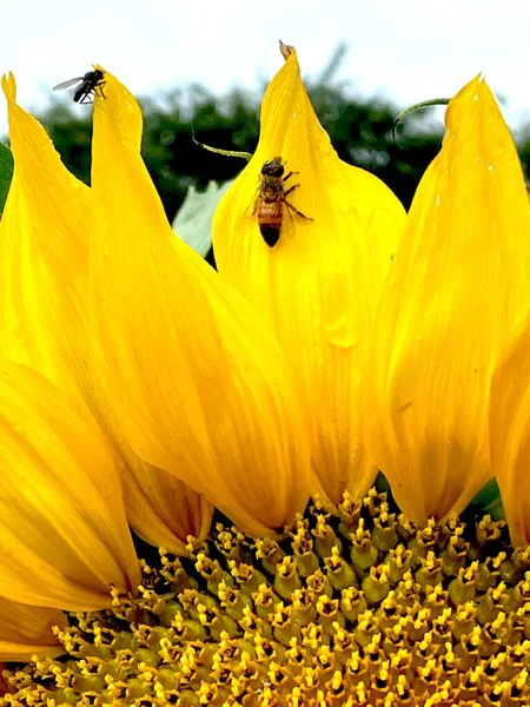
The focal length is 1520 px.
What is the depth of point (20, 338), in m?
0.22
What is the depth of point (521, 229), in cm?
20.9
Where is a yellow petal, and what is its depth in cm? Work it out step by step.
Location: (186, 345)
Edges: (94, 101), (264, 529)
Span in pixels = √((264 - 94)² + (529 - 101)²) = 461 px
True span ≈ 6.6 cm
Depth = focal length × true span / span in pixels = 1520 × 6.6 / 461 = 21.8 cm
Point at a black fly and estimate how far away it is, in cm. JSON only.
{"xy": [85, 85], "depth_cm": 22.2}
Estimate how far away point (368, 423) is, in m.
0.22
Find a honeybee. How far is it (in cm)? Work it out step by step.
Location: (273, 199)
Edges: (270, 246), (277, 157)
Span in pixels = √((277 - 270)² + (246 - 157)²) = 89 px
True span ≈ 1.3 cm
Depth = focal length × true span / span in pixels = 1520 × 1.3 / 89 = 22.2 cm
